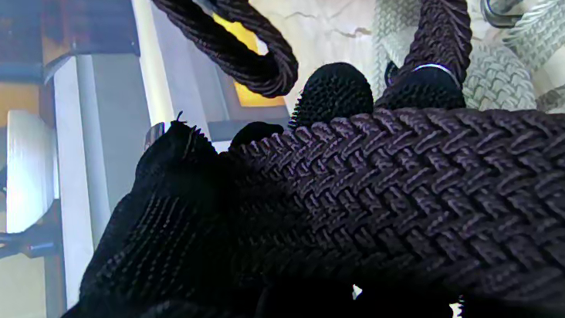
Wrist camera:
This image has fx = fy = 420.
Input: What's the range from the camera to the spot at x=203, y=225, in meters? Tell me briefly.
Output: Approximately 0.077m.
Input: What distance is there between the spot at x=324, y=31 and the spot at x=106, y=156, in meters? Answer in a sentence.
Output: The distance is about 0.272m.
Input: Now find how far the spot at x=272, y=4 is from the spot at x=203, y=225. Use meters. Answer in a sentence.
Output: I get 0.522m.
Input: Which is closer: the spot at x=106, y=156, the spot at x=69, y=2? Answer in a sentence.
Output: The spot at x=106, y=156 sits closer.
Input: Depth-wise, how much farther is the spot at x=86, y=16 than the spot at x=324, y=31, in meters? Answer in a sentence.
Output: I'd say 0.146m.
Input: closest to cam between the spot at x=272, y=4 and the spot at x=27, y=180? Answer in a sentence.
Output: The spot at x=27, y=180 sits closer.
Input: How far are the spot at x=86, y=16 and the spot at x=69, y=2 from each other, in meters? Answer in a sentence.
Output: It's about 0.033m.
